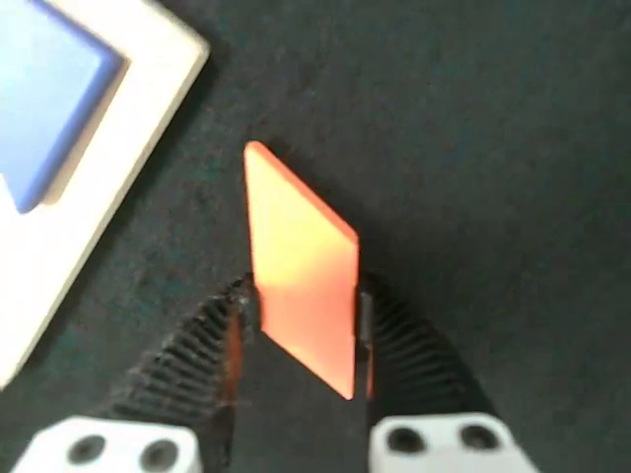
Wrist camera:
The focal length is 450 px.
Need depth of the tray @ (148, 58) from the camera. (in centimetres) 9.4cm.
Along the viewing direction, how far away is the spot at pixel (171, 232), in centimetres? 11.6cm.
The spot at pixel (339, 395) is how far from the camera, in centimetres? 14.1cm.
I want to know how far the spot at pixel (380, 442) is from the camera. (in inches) 2.9in.
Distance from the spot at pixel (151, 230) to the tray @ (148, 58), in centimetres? 4.3cm.
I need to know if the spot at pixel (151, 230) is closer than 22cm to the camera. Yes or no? Yes.
